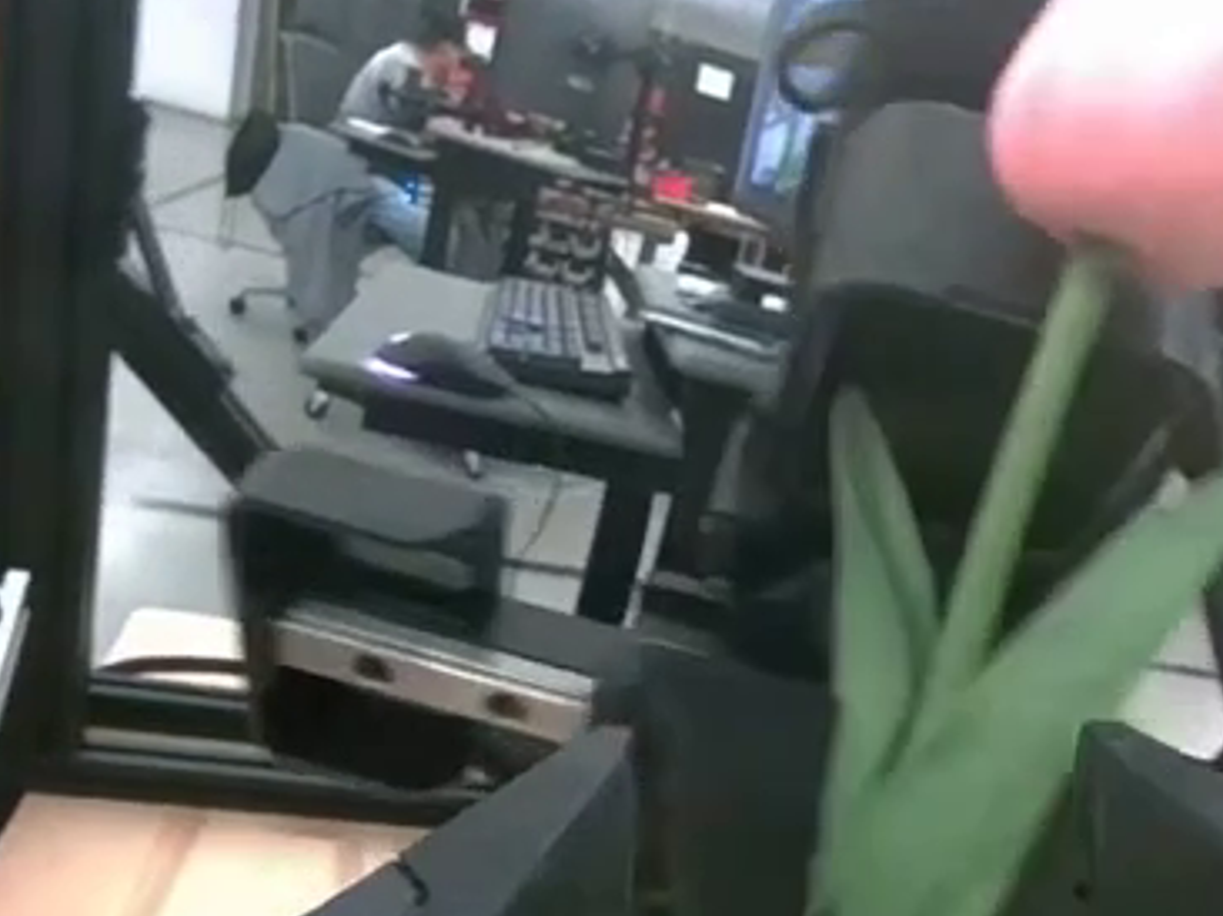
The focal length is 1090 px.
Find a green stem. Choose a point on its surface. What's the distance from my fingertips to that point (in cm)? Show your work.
Where the fingertips would meet: at (860, 762), depth ≈ 10.9 cm
Green stem: at (1080, 289), depth ≈ 12.4 cm
Ahead = object depth - fingertip depth = 12.4 - 10.9 = 1.5 cm
Right of the fingertips ≈ 2.7 cm
Down from the fingertips ≈ -5.1 cm
Distance = sqrt(ahead^2 + right^2 + down^2) = sqrt(1.5^2 + 2.7^2 + (-5.1)^2) = 6.0 cm
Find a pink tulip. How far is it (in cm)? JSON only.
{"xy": [1177, 88], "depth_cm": 11.2}
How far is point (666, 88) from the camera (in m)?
3.233
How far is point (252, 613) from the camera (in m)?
0.152
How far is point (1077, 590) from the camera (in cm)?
13.0
